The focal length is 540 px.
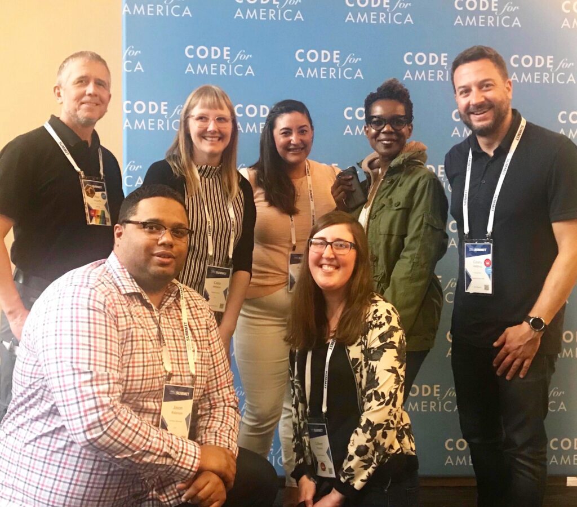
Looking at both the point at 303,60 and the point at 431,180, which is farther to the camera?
the point at 303,60

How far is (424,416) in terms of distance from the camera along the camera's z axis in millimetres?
3016

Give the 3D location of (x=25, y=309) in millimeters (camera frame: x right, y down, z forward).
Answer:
(-1127, 240, 2303)

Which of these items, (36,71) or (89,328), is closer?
(89,328)

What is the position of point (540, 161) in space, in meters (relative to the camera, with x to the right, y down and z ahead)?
(1.06, -0.39, 2.25)

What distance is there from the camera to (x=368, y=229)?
2.51 m

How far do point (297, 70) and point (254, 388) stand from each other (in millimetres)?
1676

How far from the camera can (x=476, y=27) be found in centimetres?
289

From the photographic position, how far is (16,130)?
3072 millimetres

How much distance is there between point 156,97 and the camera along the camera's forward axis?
9.23ft

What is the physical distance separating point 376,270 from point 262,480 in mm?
1031

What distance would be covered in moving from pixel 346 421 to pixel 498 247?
102cm

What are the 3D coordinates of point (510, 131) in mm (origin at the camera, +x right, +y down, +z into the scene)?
(966, -532, 2346)

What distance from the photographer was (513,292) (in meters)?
2.33

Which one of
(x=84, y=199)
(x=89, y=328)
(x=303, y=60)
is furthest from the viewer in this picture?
(x=303, y=60)

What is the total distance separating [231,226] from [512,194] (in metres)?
1.23

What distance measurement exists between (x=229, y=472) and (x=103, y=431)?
48cm

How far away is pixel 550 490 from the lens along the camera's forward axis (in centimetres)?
299

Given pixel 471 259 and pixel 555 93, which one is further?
pixel 555 93

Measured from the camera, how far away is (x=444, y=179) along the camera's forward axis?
294 cm

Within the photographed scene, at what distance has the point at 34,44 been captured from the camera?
3051 millimetres

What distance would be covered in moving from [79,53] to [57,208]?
2.43 feet

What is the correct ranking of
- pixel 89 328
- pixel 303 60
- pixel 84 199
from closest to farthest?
pixel 89 328
pixel 84 199
pixel 303 60
